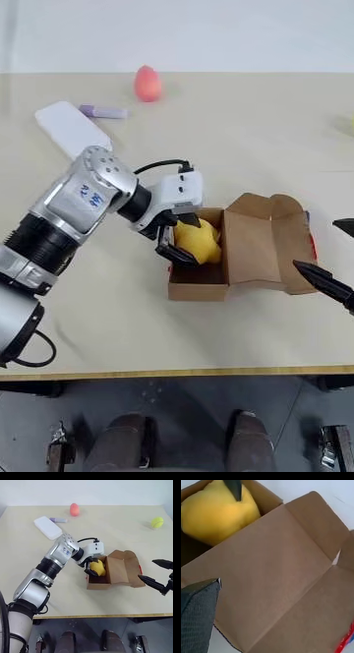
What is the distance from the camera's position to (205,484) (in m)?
0.246

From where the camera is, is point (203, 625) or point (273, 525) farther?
point (273, 525)

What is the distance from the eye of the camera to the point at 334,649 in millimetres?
203

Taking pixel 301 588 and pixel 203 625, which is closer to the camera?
pixel 203 625

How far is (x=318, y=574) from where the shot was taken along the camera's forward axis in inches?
9.88

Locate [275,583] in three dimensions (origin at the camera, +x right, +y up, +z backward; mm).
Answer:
(8, -16, -220)

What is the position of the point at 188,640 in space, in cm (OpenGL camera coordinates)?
(-2.4, -2.3, -7.0)

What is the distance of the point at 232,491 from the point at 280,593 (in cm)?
11.7

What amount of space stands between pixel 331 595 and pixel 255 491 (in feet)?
0.490

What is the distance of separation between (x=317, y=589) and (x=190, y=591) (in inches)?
7.17

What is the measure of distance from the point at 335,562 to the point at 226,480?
0.504ft

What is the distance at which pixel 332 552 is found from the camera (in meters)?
0.258

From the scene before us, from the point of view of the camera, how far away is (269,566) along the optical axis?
22.0 centimetres

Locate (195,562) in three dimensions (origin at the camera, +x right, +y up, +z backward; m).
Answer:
(-0.056, 0.003, -0.182)

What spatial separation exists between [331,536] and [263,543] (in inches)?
3.25

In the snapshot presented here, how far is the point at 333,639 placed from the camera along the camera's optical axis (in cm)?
20.9

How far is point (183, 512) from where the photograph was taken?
0.221 m

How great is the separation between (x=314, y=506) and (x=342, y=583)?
0.304 ft

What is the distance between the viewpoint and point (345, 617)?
224 millimetres

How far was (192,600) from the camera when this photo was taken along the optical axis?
74 millimetres

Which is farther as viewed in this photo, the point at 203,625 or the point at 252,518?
the point at 252,518
